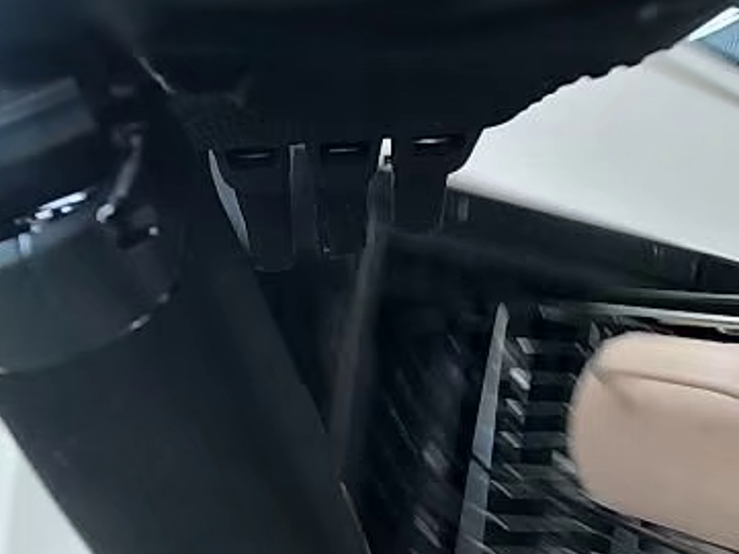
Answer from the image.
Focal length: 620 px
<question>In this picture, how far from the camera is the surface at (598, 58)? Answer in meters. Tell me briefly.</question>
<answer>The range from the camera to the surface at (598, 58) is 0.061 meters.</answer>
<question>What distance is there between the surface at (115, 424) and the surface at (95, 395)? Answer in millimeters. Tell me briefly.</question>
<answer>The surface at (95, 395) lies at a distance from the surface at (115, 424) of about 4 millimeters.</answer>
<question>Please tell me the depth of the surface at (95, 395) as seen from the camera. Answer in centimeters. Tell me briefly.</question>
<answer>From the viewpoint of this photo, the surface at (95, 395) is 5.6 centimeters away.</answer>
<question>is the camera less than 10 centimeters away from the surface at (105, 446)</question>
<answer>yep</answer>
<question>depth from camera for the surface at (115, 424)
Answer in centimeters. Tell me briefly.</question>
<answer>From the lens, the surface at (115, 424) is about 5.8 centimeters away.</answer>
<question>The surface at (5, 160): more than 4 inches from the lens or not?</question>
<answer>nope</answer>
